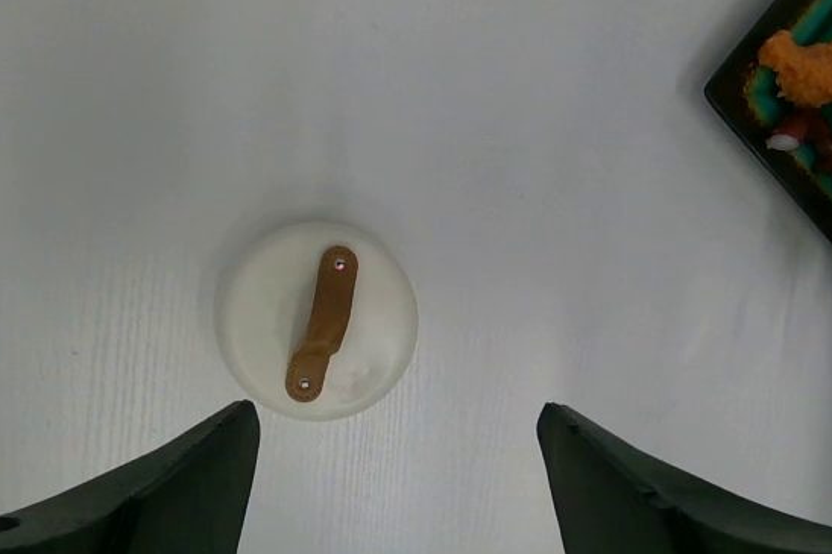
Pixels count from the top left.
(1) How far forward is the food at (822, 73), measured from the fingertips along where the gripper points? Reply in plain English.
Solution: Along the tool axis, the food at (822, 73) sits beyond the tool tip by 0.254 m.
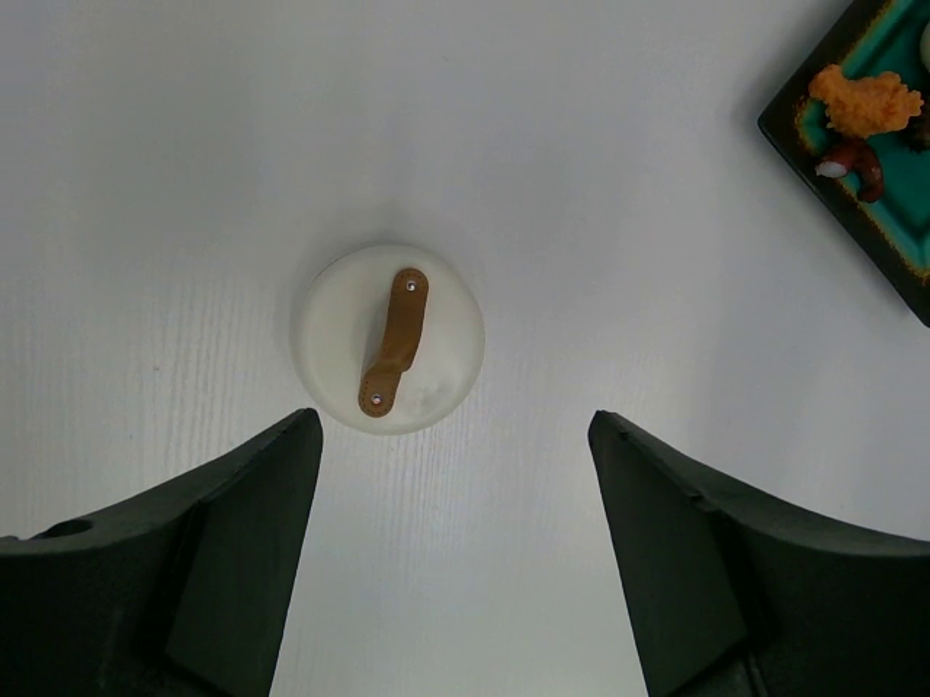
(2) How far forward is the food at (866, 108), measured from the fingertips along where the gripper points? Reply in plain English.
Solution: Along the tool axis, the food at (866, 108) sits beyond the tool tip by 0.250 m.
